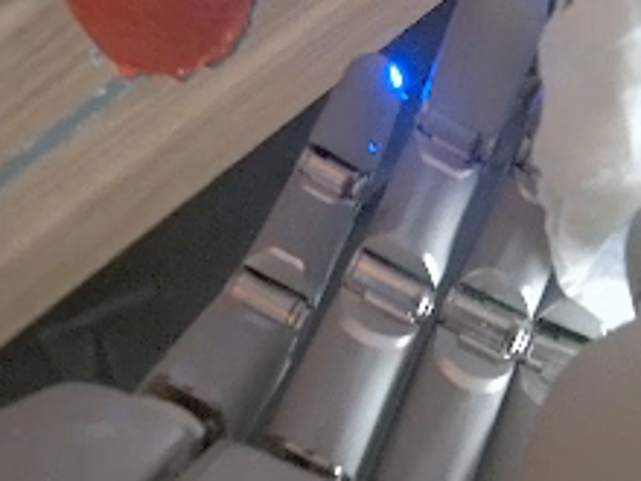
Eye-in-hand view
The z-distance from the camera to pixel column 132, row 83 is 29.2 centimetres.
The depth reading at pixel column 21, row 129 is 26.9 centimetres.
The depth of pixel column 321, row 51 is 42.1 centimetres.
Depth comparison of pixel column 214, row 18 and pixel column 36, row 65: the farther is pixel column 36, row 65.
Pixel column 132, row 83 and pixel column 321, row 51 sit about 15.8 centimetres from each other.
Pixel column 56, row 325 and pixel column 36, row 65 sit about 34.1 centimetres from each other.
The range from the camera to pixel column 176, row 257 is 53.0 centimetres.
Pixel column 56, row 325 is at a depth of 53.9 centimetres.
